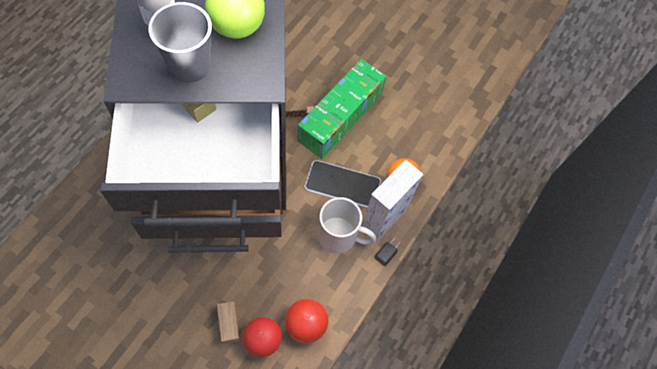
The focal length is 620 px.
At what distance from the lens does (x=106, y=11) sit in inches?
98.62

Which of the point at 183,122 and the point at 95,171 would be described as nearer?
the point at 183,122

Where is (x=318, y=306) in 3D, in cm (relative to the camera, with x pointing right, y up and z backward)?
(-1.8, -21.7, -109.4)

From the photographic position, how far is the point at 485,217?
2.239 meters

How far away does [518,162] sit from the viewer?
7.667 ft

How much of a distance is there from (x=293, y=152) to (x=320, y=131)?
0.090m

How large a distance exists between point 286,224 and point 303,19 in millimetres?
502

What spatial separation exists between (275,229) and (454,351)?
1165 millimetres

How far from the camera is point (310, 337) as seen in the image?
1078mm

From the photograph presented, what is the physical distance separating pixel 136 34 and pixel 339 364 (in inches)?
55.71

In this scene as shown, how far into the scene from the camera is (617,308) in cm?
213.2

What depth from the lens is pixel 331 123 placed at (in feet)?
4.037

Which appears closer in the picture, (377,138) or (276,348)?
(276,348)

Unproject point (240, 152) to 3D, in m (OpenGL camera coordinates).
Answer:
(-0.129, 0.047, -0.901)

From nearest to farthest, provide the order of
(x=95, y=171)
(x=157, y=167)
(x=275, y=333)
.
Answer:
(x=157, y=167) → (x=275, y=333) → (x=95, y=171)

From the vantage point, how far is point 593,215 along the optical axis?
50.34 inches

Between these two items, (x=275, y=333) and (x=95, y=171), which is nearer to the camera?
(x=275, y=333)

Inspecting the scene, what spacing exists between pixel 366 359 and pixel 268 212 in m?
1.130

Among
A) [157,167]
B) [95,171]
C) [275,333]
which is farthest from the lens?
[95,171]

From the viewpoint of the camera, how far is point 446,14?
1.448 m

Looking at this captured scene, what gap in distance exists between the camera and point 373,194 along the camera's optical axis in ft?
3.446

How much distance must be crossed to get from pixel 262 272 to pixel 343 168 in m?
0.271

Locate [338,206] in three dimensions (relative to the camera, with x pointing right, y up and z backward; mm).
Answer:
(19, -41, -1166)
